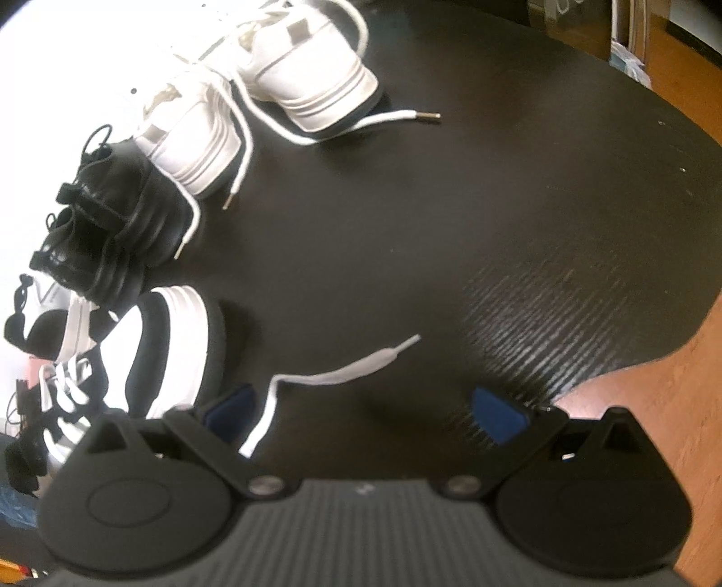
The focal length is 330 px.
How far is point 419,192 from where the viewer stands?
0.716 feet

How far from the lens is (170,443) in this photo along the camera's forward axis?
0.075 meters

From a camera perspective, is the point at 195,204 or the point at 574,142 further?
the point at 195,204

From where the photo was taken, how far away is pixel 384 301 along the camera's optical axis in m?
0.209

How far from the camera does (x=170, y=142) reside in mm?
238

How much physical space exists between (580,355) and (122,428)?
0.663ft

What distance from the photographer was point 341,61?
7.87 inches

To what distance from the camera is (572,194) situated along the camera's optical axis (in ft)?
0.574

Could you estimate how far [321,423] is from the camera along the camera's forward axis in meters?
0.205

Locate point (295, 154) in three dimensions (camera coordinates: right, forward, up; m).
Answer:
(-0.062, 0.276, 0.139)

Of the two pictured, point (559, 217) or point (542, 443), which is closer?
point (542, 443)

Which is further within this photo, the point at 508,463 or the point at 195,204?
the point at 195,204

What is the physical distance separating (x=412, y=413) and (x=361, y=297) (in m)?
0.080

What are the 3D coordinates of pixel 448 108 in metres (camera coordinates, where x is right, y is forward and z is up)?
(0.068, 0.226, 0.159)

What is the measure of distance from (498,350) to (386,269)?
87 mm

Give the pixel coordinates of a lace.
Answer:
[325, 377]

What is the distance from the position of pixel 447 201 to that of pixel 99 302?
37.1 cm

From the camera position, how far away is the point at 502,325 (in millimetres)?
177
